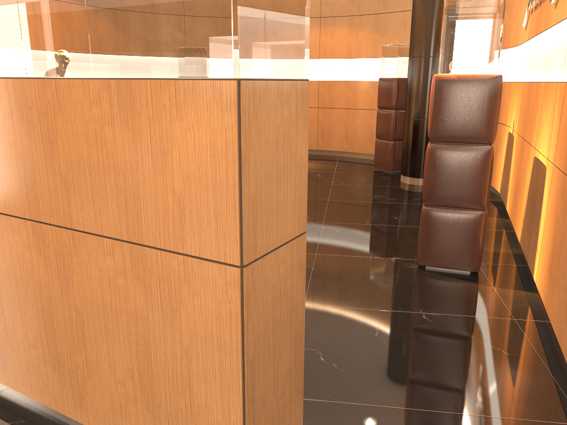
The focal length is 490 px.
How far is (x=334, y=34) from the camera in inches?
362

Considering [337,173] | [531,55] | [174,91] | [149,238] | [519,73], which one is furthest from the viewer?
[337,173]

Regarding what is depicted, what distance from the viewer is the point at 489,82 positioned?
3.41 m

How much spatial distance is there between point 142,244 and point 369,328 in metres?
1.81

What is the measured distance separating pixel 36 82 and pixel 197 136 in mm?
691

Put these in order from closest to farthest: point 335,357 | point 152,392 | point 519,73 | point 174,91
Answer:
point 174,91 < point 152,392 < point 335,357 < point 519,73

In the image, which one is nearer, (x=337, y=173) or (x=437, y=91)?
(x=437, y=91)

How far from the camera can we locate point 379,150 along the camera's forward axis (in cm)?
814

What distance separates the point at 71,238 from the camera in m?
1.74

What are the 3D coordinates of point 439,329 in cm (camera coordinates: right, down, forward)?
(94, 71, 296)

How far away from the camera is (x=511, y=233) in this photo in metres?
4.86

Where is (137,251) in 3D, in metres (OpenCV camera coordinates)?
(-0.47, 0.13, 1.59)

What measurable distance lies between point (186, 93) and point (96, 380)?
3.87ft

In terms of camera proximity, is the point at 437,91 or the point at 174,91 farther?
the point at 437,91

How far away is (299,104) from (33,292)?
1.29 metres

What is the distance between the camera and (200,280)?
4.85ft

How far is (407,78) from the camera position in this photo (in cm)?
766

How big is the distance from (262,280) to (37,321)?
106 cm

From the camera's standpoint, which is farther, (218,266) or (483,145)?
(483,145)

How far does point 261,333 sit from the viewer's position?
1.54m

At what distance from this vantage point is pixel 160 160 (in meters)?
1.45

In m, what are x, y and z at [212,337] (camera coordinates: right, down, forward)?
(-0.22, 0.38, 1.51)

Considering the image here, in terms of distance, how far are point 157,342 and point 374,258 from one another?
278 centimetres
